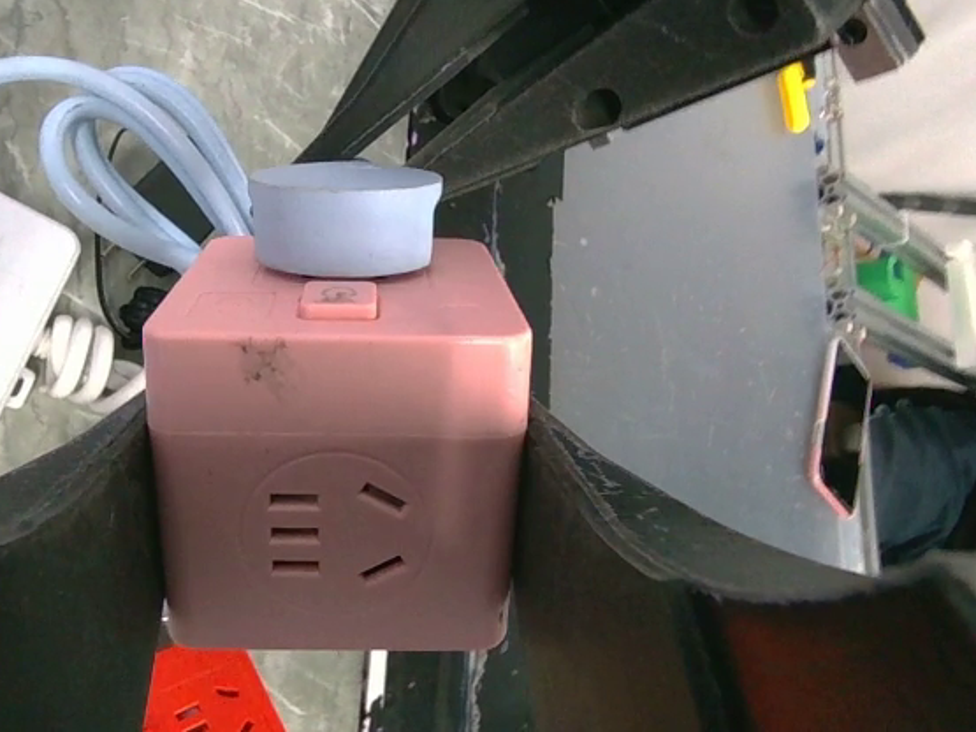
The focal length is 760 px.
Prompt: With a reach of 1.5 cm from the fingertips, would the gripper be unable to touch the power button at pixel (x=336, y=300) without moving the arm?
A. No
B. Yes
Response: B

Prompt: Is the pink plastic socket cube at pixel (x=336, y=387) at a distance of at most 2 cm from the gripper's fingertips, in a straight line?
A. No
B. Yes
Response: A

